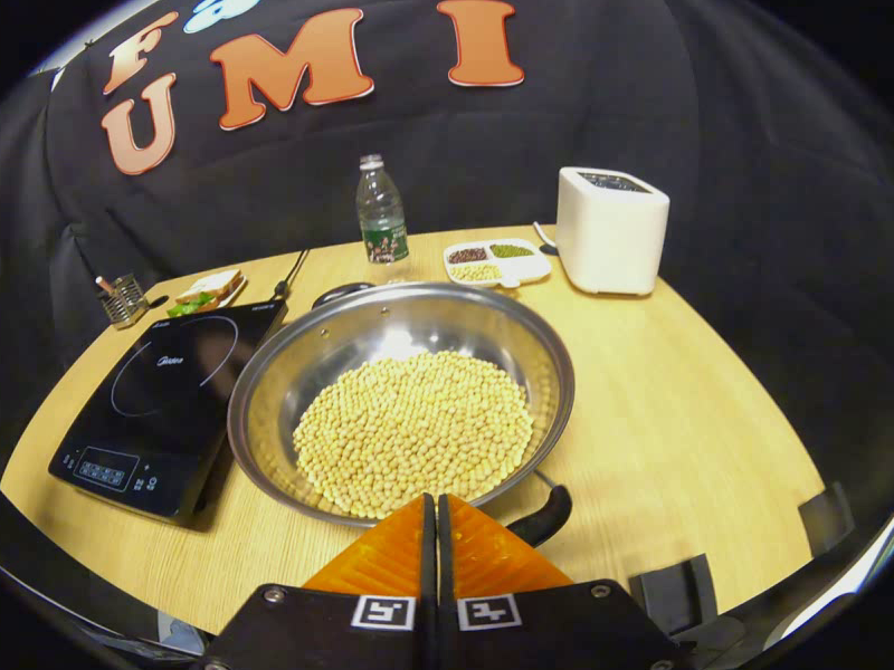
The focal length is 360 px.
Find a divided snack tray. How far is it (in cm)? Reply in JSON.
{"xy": [522, 268], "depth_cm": 49.6}
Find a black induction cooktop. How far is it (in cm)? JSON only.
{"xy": [140, 447], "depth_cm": 23.6}
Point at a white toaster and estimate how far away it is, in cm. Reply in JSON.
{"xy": [611, 227], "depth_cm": 36.7}
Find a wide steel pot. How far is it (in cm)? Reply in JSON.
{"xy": [402, 318], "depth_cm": 35.2}
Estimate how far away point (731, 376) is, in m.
0.275
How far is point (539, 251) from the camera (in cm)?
53.6
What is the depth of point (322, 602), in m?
0.061
